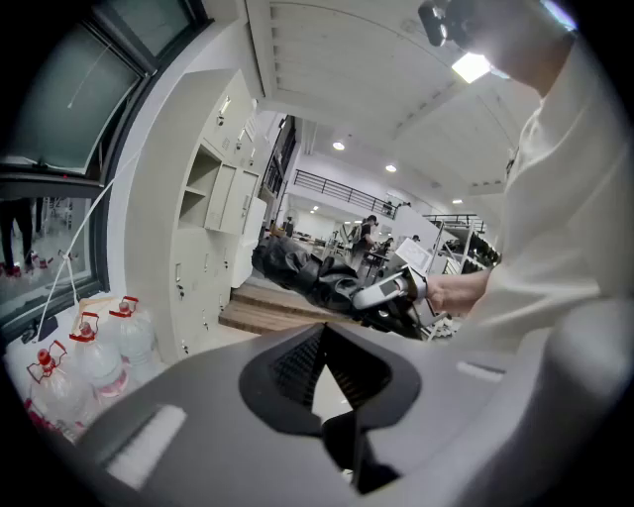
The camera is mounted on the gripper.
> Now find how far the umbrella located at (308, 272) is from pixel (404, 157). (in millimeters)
2827 mm
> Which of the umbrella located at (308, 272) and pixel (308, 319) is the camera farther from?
Pixel (308, 319)
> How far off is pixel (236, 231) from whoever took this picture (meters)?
0.897 m
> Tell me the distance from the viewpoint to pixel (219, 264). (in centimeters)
110.0 cm
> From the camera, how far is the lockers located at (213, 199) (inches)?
30.9 in
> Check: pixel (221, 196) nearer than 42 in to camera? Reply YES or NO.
YES
